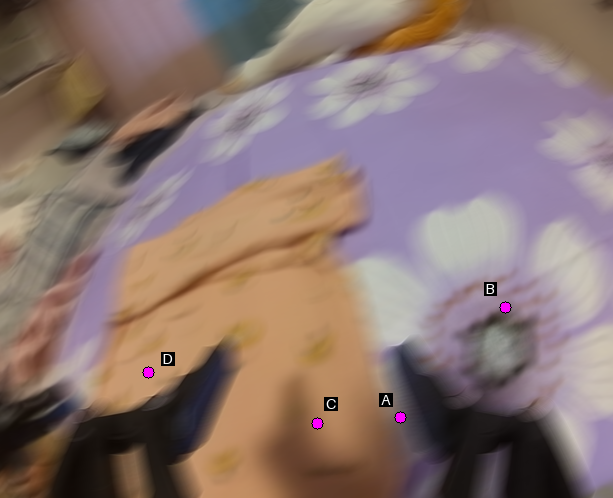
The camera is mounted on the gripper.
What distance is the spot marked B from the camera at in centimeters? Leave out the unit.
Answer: 13.2
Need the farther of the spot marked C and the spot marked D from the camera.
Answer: spot marked D
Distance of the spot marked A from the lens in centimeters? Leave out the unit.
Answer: 12.0
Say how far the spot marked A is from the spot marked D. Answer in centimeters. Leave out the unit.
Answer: 23.4
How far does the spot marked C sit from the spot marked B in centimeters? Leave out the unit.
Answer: 13.9
